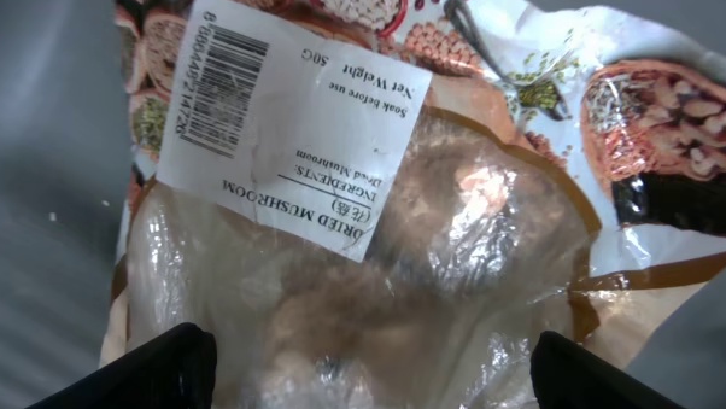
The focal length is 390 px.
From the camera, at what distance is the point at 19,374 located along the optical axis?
0.436ft

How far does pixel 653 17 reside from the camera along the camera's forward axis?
0.317 feet

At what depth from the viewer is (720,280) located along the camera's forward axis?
105mm

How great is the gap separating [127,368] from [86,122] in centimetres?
7.9

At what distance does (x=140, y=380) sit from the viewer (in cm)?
7.1

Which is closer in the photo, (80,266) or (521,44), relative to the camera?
(521,44)

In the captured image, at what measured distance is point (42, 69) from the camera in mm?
111

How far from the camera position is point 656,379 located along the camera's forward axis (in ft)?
0.369

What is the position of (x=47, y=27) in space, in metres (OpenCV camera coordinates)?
(-0.085, -0.048, 0.108)

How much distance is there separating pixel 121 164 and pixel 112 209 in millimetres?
14

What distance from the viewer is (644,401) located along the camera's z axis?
6.0cm

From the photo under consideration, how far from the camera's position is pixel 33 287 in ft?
0.413

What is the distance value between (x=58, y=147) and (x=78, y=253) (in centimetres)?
3.3

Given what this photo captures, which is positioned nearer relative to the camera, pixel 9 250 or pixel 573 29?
pixel 573 29

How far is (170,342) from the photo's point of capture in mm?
83

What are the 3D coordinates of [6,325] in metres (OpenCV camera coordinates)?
(-0.116, 0.039, 0.129)

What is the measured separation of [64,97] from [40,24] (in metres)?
0.019

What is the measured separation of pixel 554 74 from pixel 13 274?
6.65 inches

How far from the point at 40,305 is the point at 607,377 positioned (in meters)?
0.159

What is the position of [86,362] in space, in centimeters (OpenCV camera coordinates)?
(-9.2, 5.2, 13.0)
